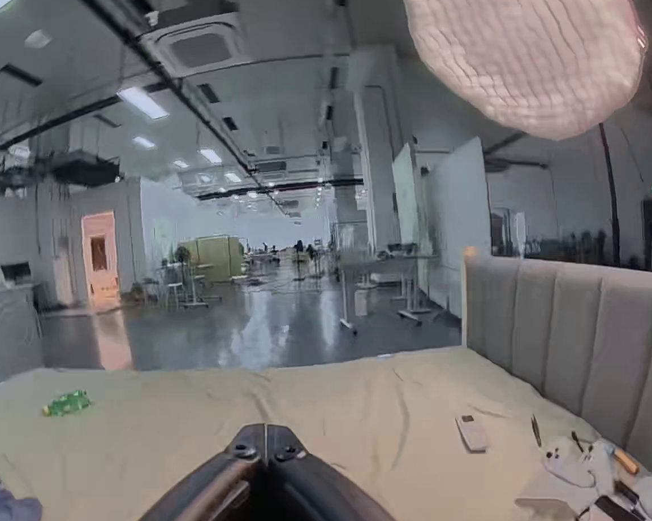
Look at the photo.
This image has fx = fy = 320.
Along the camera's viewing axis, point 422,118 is 6.50 m out.
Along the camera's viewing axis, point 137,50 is 2.99 m out.
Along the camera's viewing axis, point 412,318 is 3.55 m out.
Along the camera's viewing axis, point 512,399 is 0.70 m out.
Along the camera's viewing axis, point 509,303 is 0.90 m out.
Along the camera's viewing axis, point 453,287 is 3.54 m out.
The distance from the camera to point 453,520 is 0.37 m.
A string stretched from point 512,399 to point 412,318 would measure 2.91 m.
